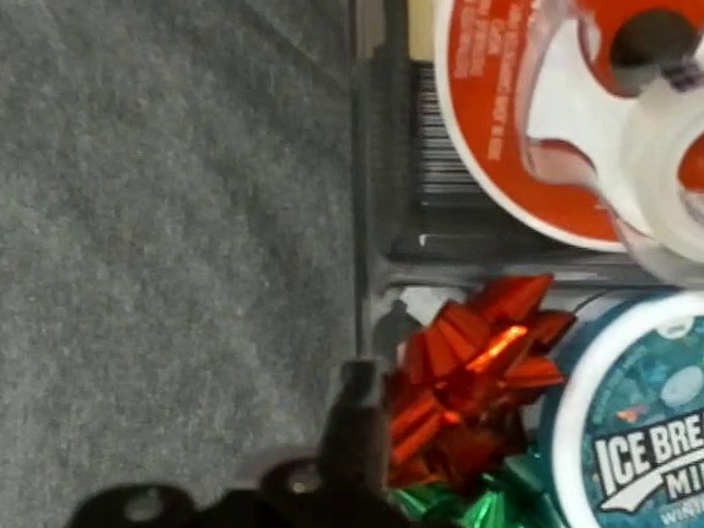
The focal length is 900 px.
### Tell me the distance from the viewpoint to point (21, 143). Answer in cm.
27.8 cm

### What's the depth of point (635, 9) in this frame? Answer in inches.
7.6 in

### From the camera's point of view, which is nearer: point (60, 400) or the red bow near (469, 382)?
the red bow near (469, 382)

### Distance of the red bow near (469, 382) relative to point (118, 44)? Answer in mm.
139 mm

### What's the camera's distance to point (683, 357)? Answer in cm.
22.9 cm

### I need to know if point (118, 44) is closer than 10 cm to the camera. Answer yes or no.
no

